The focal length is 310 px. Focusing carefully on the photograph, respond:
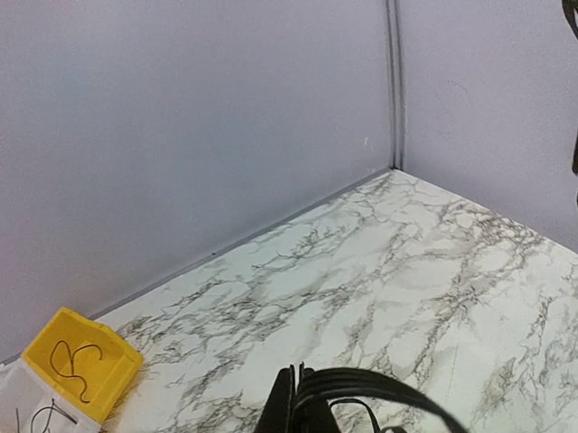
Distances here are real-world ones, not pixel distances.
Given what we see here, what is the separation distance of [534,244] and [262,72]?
60.8 centimetres

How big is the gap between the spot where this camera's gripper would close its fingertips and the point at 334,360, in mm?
305

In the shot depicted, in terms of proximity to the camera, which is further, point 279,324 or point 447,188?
point 447,188

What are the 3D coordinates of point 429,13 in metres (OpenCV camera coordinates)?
(0.300, -0.464, 0.523)

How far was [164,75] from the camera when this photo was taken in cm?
41.6

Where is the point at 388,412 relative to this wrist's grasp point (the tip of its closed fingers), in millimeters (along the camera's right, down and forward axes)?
(107, 166, 200)

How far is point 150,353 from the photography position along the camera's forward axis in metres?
0.405

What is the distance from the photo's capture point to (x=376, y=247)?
534 mm

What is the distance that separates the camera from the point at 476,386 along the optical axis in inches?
11.42

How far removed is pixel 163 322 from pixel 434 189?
0.632 metres

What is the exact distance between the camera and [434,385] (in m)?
0.307

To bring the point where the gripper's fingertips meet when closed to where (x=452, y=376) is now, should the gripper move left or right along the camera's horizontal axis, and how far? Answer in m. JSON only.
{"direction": "right", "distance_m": 0.195}

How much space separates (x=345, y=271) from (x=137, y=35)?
0.507 m

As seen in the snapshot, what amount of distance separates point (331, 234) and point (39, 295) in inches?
22.95

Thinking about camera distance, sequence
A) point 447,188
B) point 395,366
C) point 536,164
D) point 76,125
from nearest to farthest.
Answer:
point 395,366 < point 76,125 < point 536,164 < point 447,188

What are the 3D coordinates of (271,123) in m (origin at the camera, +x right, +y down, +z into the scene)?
(-0.045, -0.190, 0.562)

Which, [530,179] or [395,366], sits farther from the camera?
[530,179]

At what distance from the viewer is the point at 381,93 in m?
0.686

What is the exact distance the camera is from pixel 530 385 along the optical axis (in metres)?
0.265

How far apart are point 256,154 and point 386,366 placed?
43.1 centimetres

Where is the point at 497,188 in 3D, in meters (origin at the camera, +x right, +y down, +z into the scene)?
(0.460, -0.077, 0.586)

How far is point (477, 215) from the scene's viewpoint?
560 millimetres

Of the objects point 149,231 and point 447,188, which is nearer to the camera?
point 149,231

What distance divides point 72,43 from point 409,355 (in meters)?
0.645

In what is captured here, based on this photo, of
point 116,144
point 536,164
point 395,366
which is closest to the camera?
point 395,366

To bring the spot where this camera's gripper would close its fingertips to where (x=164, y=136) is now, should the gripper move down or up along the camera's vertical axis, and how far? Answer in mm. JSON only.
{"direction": "up", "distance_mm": 195}

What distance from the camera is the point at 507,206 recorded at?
0.576 metres
